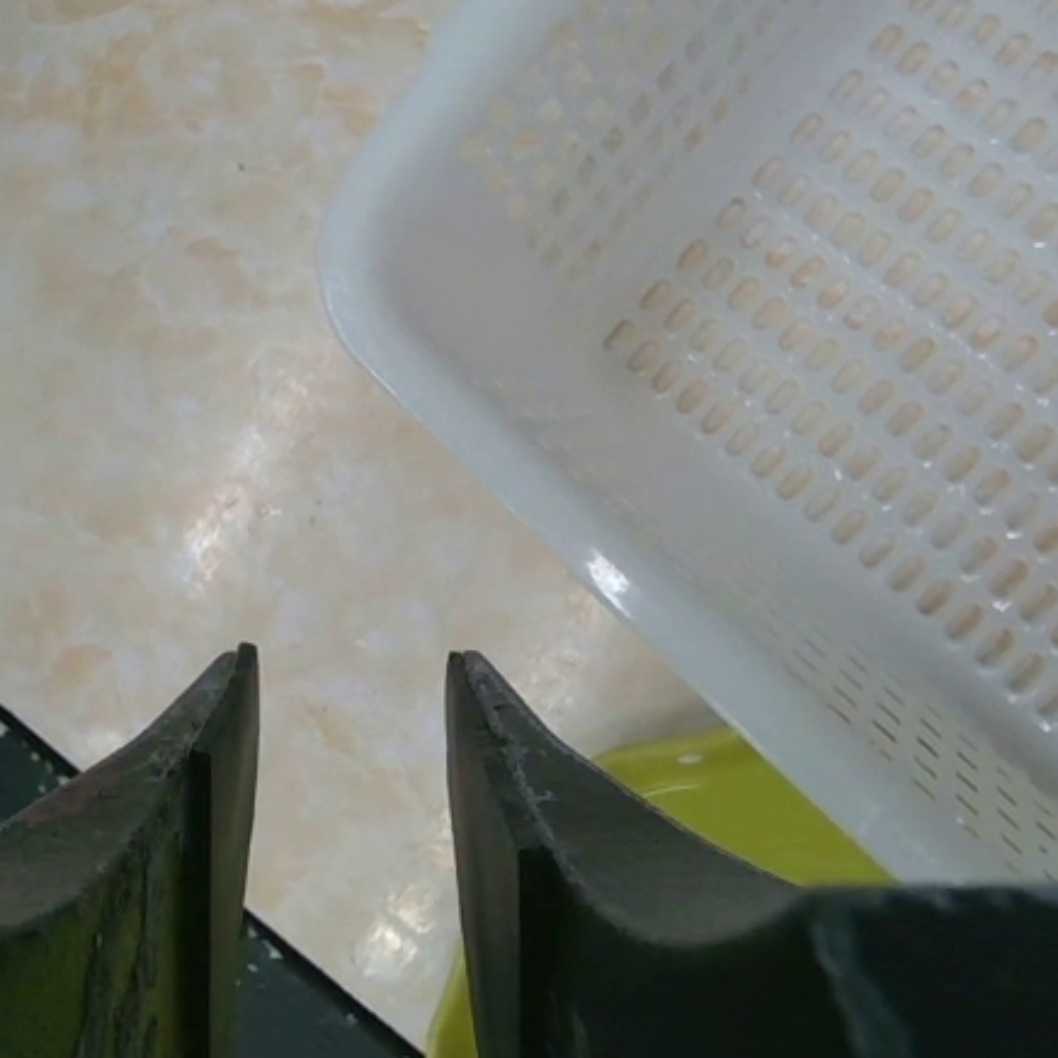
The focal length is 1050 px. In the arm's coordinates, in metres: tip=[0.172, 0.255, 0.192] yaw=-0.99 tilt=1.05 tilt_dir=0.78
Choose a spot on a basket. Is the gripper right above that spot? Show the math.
Basket: at (860, 243)
Spot straight below the gripper: (557, 675)
Offset right in the image ≈ 0.091 m
Offset up in the image ≈ 0.121 m
Image right, in the arm's axes = (cos(yaw), sin(yaw)) = (cos(-0.99), sin(-0.99)) = (0.549, -0.836)
Image up, in the arm's axes = (-sin(yaw), cos(yaw)) = (0.836, 0.549)
Move = offset right × image right + offset up × image up = 0.091 × (0.549, -0.836) + 0.121 × (0.836, 0.549) = (0.151, -0.010) m
New position = tip + move = (0.172, 0.255) + (0.151, -0.010) = (0.323, 0.245) m
Distance to move = √(0.151² + (-0.010)²) = 0.151 m
Lined up (within 0.02 m)? 0.151 ≥ 0.02, so no
